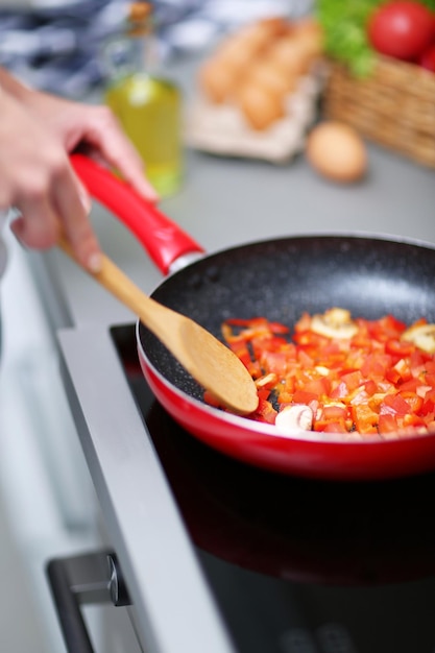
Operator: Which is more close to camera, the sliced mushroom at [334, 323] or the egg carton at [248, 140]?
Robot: the sliced mushroom
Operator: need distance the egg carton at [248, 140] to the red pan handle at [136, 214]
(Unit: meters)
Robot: approx. 0.327 meters
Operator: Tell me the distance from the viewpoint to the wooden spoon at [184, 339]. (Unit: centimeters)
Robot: approx. 94.4 centimeters
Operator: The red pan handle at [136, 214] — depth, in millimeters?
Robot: approx. 1119 millimeters
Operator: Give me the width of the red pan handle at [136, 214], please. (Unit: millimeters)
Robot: approx. 26 millimeters
